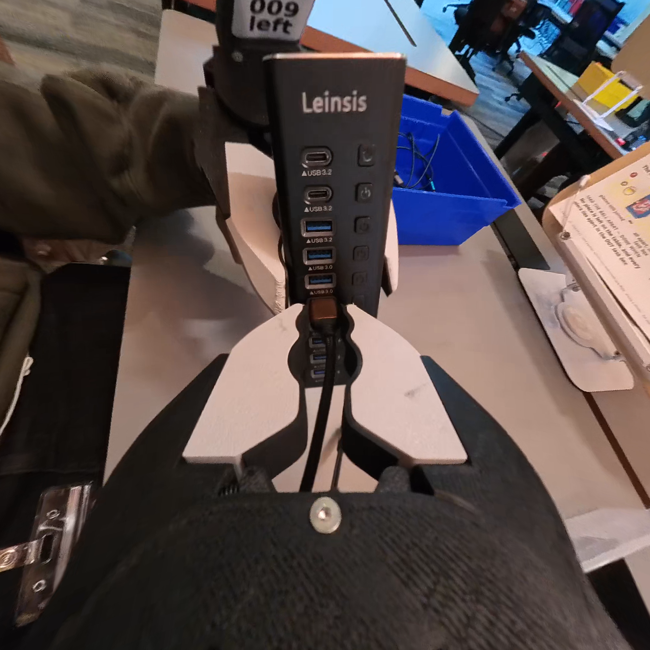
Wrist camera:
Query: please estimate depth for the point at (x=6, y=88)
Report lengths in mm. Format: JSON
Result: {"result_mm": 164}
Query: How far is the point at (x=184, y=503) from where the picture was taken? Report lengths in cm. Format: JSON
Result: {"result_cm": 5.5}
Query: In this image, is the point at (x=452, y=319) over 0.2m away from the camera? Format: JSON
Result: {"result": true}
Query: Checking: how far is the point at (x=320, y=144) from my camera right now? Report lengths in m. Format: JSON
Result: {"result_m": 0.103}
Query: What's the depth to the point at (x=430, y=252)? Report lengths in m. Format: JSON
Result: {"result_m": 0.434}
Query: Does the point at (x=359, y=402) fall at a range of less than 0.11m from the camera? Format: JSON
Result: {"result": true}
